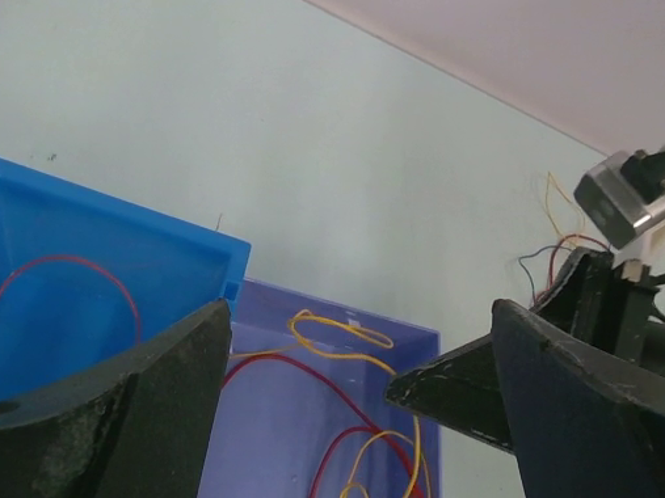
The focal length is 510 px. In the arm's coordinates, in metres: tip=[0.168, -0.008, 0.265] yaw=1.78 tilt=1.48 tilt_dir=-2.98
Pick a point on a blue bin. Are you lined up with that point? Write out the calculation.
Blue bin: at (62, 320)
Going straight down, the gripper lands at: (193, 470)
Gap right in the image: about -0.104 m
Gap up in the image: about 0.088 m
Image right, in the arm's axes = (cos(yaw), sin(yaw)) = (cos(1.78), sin(1.78)) = (-0.208, 0.978)
Image up, in the arm's axes = (-sin(yaw), cos(yaw)) = (-0.978, -0.208)
Move = gap right * image right + gap up * image up = -0.104 * (-0.208, 0.978) + 0.088 * (-0.978, -0.208) = (-0.064, -0.120) m
Goal = tip + move = (0.168, -0.008) + (-0.064, -0.120) = (0.104, -0.128) m
Distance to move = sqrt((-0.064)^2 + (-0.120)^2) = 0.136 m
Lined up (within 0.02 m)? 0.136 >= 0.02, so no
